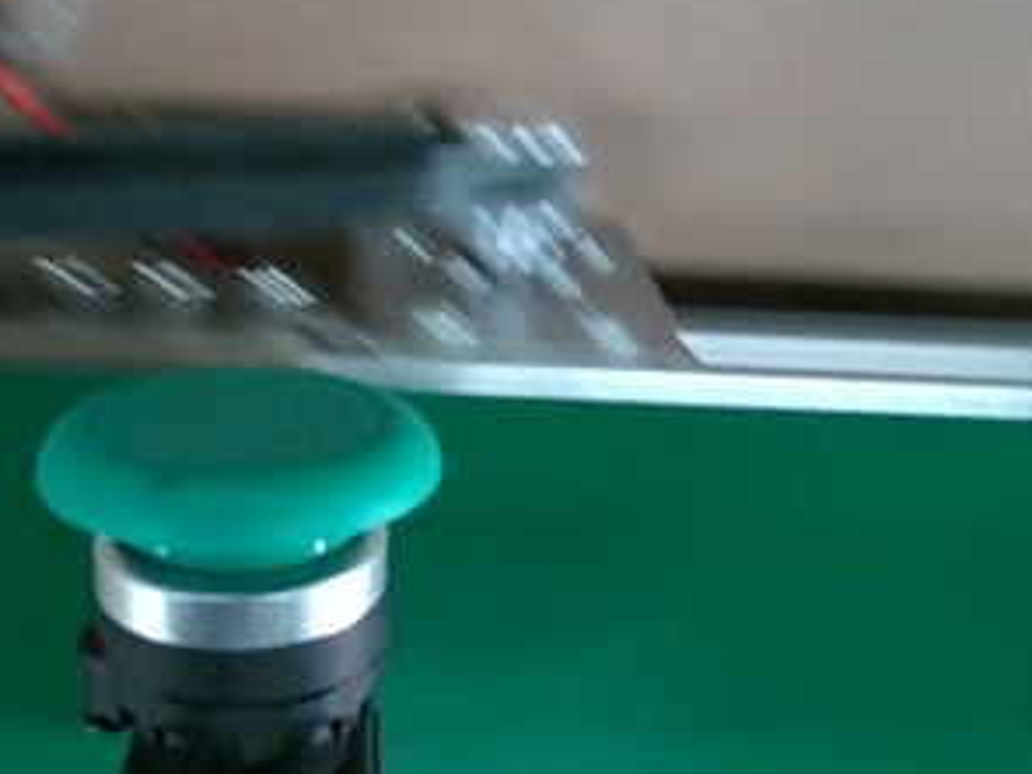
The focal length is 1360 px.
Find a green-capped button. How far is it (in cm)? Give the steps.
Location: (215, 471)
Edges: (36, 469), (439, 469)
Size in the image = 439 - 36 = 403 px
Real size ≈ 3.8 cm
Depth = focal length * real size / size in the image = 1360 * 3.8 / 403 = 12.8 cm
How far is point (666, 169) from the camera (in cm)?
25.2
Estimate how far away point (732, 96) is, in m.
0.25
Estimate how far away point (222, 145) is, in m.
0.21
